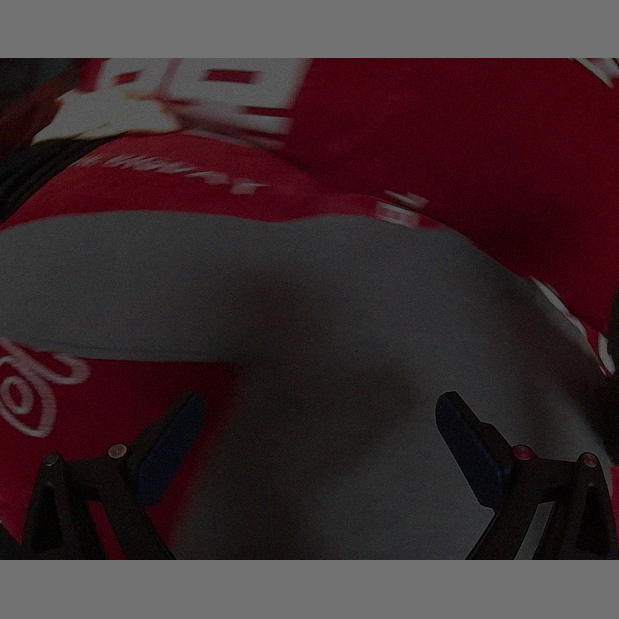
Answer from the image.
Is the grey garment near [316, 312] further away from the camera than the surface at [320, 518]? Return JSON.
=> {"result": true}
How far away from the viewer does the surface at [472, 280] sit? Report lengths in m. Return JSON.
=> {"result_m": 0.255}
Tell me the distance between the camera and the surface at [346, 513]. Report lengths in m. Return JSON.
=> {"result_m": 0.124}
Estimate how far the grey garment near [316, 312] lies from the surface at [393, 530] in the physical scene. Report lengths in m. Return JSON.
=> {"result_m": 0.152}
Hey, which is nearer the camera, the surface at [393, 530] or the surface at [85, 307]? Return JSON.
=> {"result": "surface at [393, 530]"}
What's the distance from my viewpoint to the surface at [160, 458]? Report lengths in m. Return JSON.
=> {"result_m": 0.071}
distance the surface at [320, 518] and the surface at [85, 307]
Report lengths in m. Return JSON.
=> {"result_m": 0.209}
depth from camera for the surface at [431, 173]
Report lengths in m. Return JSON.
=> {"result_m": 0.260}
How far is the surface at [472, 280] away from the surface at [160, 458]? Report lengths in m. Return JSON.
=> {"result_m": 0.298}
